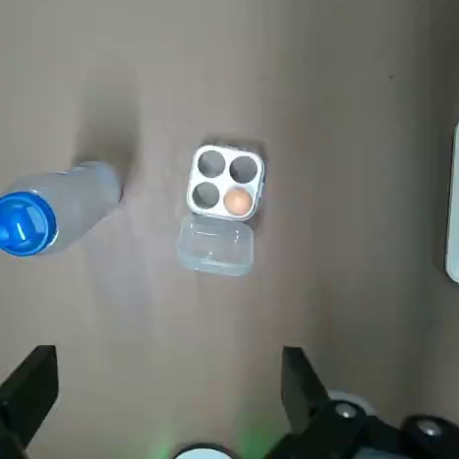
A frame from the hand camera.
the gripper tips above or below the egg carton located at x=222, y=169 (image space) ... below
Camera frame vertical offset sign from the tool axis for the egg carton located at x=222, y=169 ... up
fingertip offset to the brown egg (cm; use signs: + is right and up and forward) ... [+6.6, +4.0, +40.2]
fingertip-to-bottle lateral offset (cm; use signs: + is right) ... -13.8
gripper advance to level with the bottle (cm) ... 21.7
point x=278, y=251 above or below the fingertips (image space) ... above
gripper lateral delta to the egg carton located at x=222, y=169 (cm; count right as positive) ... +4.6
